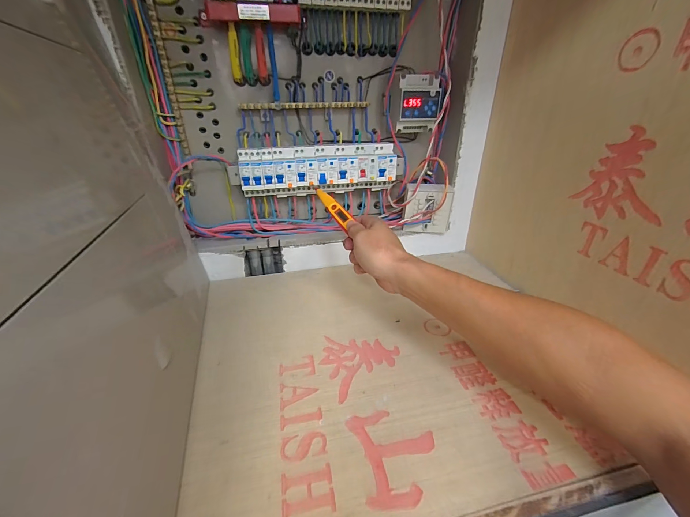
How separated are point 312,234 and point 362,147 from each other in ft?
0.59

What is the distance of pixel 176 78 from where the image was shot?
0.44 meters

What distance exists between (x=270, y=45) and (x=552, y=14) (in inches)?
15.20

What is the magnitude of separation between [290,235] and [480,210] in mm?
359

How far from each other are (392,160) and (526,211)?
9.07 inches

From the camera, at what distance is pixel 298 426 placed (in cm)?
28.8

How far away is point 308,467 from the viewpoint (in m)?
0.26

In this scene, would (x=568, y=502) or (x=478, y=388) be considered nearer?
(x=568, y=502)

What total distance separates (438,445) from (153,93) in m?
0.59

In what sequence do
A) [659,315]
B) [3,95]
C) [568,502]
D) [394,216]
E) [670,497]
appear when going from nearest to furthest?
[670,497] < [568,502] < [659,315] < [3,95] < [394,216]

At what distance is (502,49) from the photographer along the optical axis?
0.46m

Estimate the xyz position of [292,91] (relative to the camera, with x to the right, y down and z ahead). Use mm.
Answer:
(-87, -276, 484)

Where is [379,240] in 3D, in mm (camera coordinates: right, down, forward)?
(41, -21, 348)

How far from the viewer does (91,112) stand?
449mm

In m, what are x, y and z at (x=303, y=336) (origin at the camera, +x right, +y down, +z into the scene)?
(-0.057, 0.106, 0.401)

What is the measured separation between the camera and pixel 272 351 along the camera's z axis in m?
0.38

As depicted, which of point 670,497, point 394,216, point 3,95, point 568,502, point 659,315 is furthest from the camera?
point 394,216

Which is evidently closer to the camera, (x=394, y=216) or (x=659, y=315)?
(x=659, y=315)

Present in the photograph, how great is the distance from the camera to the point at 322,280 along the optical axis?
20.60 inches

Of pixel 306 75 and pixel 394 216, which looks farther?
pixel 394 216

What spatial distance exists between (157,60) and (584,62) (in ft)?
1.84

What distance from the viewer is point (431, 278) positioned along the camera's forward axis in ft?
1.01

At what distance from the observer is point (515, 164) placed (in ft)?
1.52
